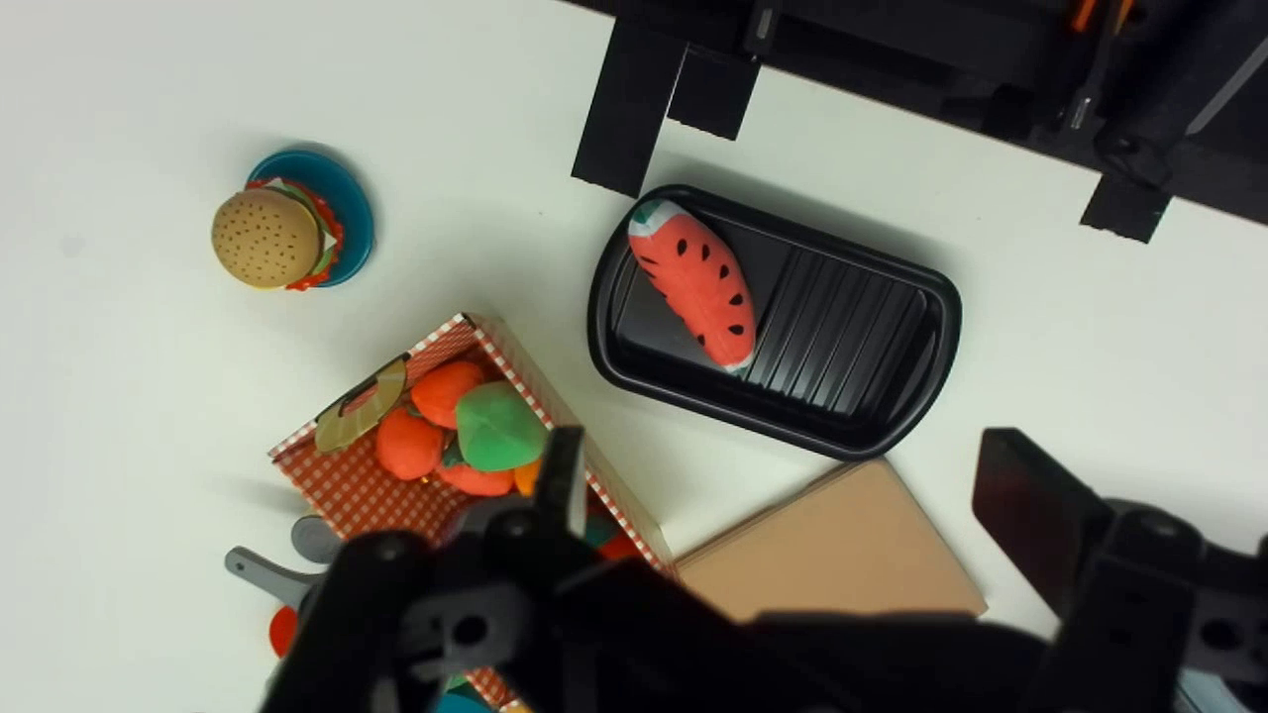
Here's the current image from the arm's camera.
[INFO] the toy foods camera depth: 48.3 centimetres
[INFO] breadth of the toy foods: 5.6 centimetres
